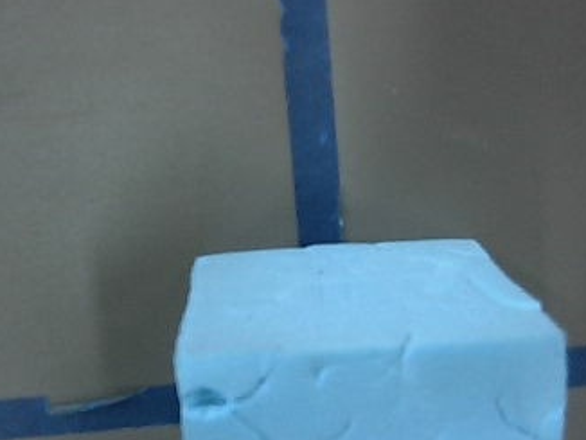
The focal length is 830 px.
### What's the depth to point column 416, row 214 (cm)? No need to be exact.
18 cm.

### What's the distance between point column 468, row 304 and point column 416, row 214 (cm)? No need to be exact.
4 cm.

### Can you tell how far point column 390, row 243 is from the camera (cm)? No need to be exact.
18 cm.

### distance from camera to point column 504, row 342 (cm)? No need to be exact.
12 cm.

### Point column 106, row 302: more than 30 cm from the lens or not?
No.

